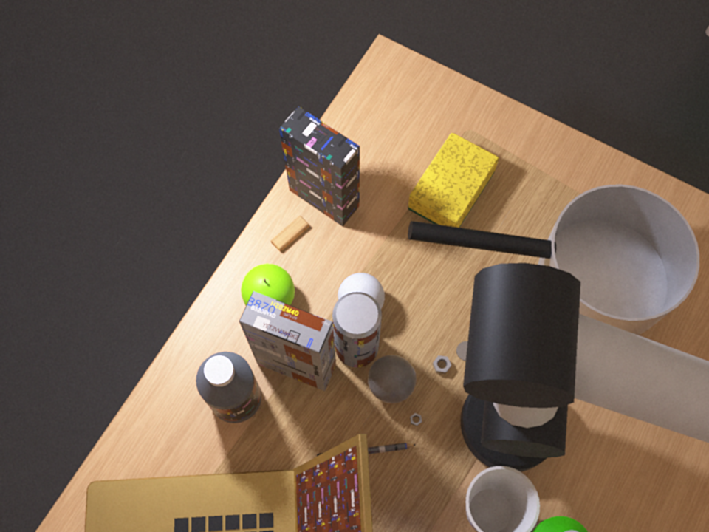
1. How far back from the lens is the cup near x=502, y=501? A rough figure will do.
Somewhere near 96 centimeters.
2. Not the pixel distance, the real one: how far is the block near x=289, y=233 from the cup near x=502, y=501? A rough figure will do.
About 41 centimeters apart.
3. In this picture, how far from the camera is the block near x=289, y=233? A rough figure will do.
107 centimeters.
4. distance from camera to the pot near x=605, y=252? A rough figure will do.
Close to 107 centimeters.
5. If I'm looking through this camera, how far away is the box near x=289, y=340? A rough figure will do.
Its depth is about 85 centimeters.
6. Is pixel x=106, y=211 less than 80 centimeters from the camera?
No.
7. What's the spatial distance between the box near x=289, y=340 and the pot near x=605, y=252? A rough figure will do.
Somewhere around 45 centimeters.
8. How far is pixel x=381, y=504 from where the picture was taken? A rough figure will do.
96 centimeters.
